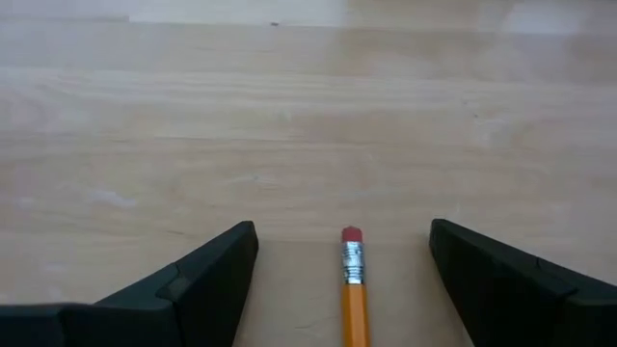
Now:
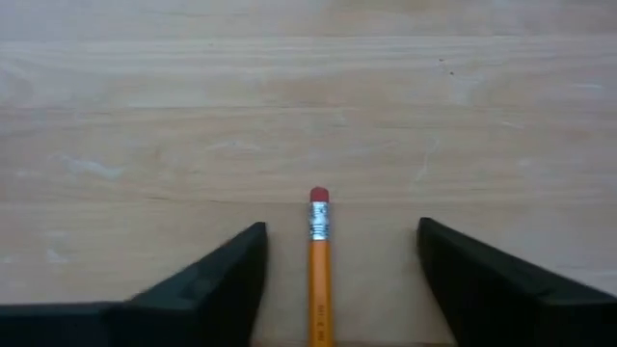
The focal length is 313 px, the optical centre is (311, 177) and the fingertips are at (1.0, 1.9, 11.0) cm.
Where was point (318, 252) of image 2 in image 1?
[355, 297]
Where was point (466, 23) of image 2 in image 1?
[484, 70]
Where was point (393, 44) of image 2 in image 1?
[416, 86]
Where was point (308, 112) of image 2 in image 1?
[333, 148]
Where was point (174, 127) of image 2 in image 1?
[195, 158]
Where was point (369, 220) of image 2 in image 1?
[402, 265]
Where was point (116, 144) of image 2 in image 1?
[132, 173]
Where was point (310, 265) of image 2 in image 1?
[346, 309]
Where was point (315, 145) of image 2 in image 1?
[341, 181]
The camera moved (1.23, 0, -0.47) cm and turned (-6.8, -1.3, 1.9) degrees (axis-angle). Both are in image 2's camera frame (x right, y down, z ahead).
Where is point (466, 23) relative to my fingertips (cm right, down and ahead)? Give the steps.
Same point in image 1: (484, 70)
Lens distortion: small
With the camera's turn undone = (484, 70) rotated by (6.8, 1.3, -1.9) degrees = (498, 18)
Shift in x = 498 − 466 = 32 px
Pixels from centre = 498 − 311 = 187 px
Depth = (focal length × move right − pixels from centre × move ahead) ÷ shift = (313 × 1.23 − 187 × (-0.47)) ÷ 32 = (384.99 − (-87.89)) ÷ 32 = 472.88 ÷ 32 = 14.8 cm
Right of the camera = (x − centre x) × depth ÷ focal length = (466 − 311) × 14.8 ÷ 313 = 7.3 cm
Down from the camera = (y − centre y) × depth ÷ focal length = (23 − 177) × 14.8 ÷ 313 = -7.3 cm
From the fingertips = (right, down, depth) − fingertips = (7.3, -7.3, 14.8) − (1.0, 1.9, 11.0) = (6.3, -9.2, 3.8) cm
Between the fingers? no
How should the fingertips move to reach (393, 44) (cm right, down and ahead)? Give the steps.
Same point in image 1: (416, 86)
Lens distortion: small
With the camera's turn undone = (416, 86) rotated by (6.8, 1.3, -1.9) degrees = (425, 39)
Shift in x = 425 − 393 = 32 px
Pixels from centre = 425 − 311 = 114 px
Depth = (focal length × move right − pixels from centre × move ahead) ÷ shift = (313 × 1.23 − 114 × (-0.47)) ÷ 32 = (384.99 − (-53.58)) ÷ 32 = 438.57 ÷ 32 = 13.7 cm
Right of the camera = (x − centre x) × depth ÷ focal length = (393 − 311) × 13.7 ÷ 313 = 3.6 cm
Down from the camera = (y − centre y) × depth ÷ focal length = (44 − 177) × 13.7 ÷ 313 = -5.8 cm
From the fingertips = (right, down, depth) − fingertips = (3.6, -5.8, 13.7) − (1.0, 1.9, 11.0) = (2.6, -7.7, 2.7) cm
Between the fingers? no
